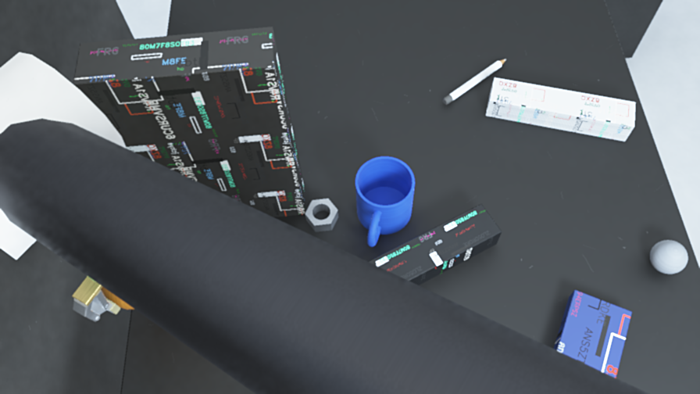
Does the surface at column 90, row 179 appear deeper in the image than the surface at column 533, row 26? Reply YES or NO.
NO.

distance camera the box at column 202, row 110
In inches, please. Reply in plain English.
Maybe 24.5 in.

Depth reading at the mug at column 383, row 190 (inches)? Reply in plain English.
It's roughly 33.5 in from the lens.

Camera distance of the surface at column 399, row 350 (inches)? Reply in plain English.
About 9.0 in from the camera.

how far is the mug at column 383, row 190 from the box at column 202, row 110 in real life
In inches, please. Reply in plain English.
That's roughly 12.3 in.

